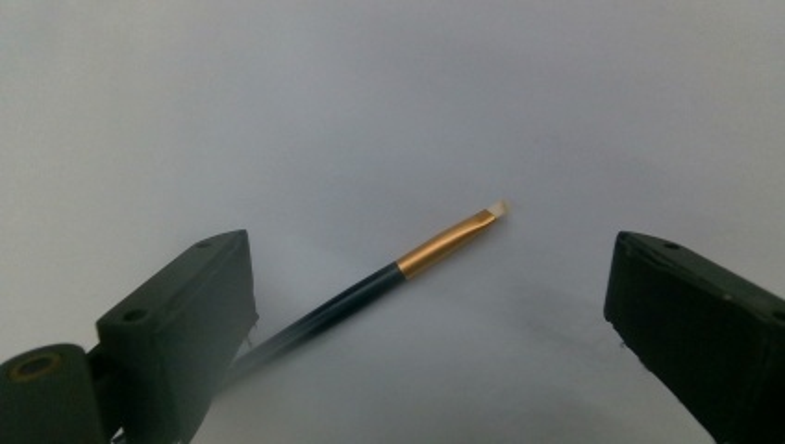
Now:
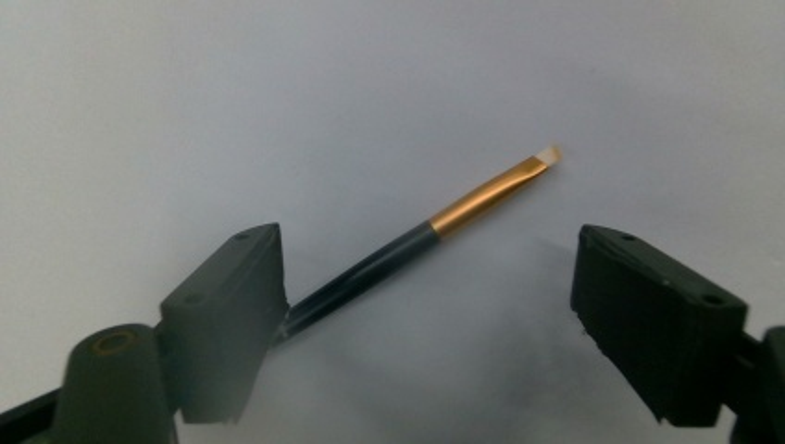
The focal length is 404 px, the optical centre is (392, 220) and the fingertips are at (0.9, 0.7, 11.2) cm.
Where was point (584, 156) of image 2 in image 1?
[530, 210]
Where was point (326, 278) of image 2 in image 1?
[297, 315]
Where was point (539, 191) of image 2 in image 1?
[491, 239]
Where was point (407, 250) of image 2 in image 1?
[375, 287]
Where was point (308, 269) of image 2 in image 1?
[280, 309]
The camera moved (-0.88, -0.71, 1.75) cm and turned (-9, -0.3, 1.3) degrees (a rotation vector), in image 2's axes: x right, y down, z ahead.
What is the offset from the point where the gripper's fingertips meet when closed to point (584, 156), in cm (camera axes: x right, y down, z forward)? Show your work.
In image 1: (530, 210)
Lens distortion: small
With the camera's turn undone = (530, 210) rotated by (9, 0.3, -1.3) degrees = (534, 142)
Disparity in x = 534 - 584 = -50 px
Pixels from centre = 534 - 392 = 142 px
Depth = (focal length × move right - pixels from centre × move ahead) / disparity = (404 × (-0.88) - 142 × 1.75) / (-50) = (-355.52 - 248.5) / (-50) = -604.02 / (-50) = 12.1 cm
Right of the camera = (x - centre x) × depth / focal length = (584 - 392) × 12.1 / 404 = 5.8 cm
Down from the camera = (y - centre y) × depth / focal length = (156 - 220) × 12.1 / 404 = -1.9 cm
From the fingertips = (right, down, depth) - fingertips = (5.8, -1.9, 12.1) - (0.9, 0.7, 11.2) = (4.9, -2.6, 0.9) cm
Would closing now pinch that exact spot? no
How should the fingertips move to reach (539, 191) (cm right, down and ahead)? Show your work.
In image 1: (491, 239)
Lens distortion: small
With the camera's turn undone = (491, 239) rotated by (9, 0.3, -1.3) degrees = (493, 173)
Disparity in x = 493 - 539 = -46 px
Pixels from centre = 493 - 392 = 101 px
Depth = (focal length × move right - pixels from centre × move ahead) / disparity = (404 × (-0.88) - 101 × 1.75) / (-46) = (-355.52 - 176.75) / (-46) = -532.27 / (-46) = 11.6 cm
Right of the camera = (x - centre x) × depth / focal length = (539 - 392) × 11.6 / 404 = 4.2 cm
Down from the camera = (y - centre y) × depth / focal length = (191 - 220) × 11.6 / 404 = -0.8 cm
From the fingertips = (right, down, depth) - fingertips = (4.2, -0.8, 11.6) - (0.9, 0.7, 11.2) = (3.3, -1.5, 0.4) cm
Would closing now pinch that exact spot? maybe
